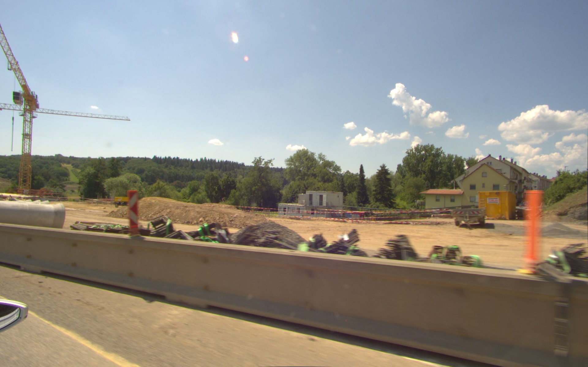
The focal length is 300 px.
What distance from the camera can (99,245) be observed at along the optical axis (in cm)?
496

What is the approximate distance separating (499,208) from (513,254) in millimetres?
20562

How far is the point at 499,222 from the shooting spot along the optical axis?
2442cm

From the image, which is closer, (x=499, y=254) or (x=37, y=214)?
(x=499, y=254)

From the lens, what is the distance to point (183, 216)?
2262 centimetres

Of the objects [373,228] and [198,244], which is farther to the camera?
[373,228]

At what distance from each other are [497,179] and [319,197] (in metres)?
41.0

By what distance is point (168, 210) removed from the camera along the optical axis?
24.2 meters

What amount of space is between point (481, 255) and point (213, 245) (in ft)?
30.8

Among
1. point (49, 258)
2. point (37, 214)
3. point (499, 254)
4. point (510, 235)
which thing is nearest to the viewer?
point (49, 258)

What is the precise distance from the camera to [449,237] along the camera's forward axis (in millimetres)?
15823

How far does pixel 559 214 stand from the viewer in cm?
2570

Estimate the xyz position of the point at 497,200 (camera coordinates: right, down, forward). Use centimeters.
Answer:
(1920, 105, 2845)

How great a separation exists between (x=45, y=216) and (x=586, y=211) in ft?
120

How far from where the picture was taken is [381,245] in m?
13.4

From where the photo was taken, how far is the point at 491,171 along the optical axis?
67291 mm

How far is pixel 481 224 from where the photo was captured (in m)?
19.9

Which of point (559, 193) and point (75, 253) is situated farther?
point (559, 193)

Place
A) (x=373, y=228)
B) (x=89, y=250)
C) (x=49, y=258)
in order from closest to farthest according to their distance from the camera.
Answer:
(x=89, y=250) < (x=49, y=258) < (x=373, y=228)

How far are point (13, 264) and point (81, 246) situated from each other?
2.30 m

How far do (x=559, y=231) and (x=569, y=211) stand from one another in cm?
1371

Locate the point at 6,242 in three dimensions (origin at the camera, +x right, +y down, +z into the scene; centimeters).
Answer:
(-609, 109, 636)

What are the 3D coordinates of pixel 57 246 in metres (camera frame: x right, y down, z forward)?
(-4.34, 1.01, 5.52)
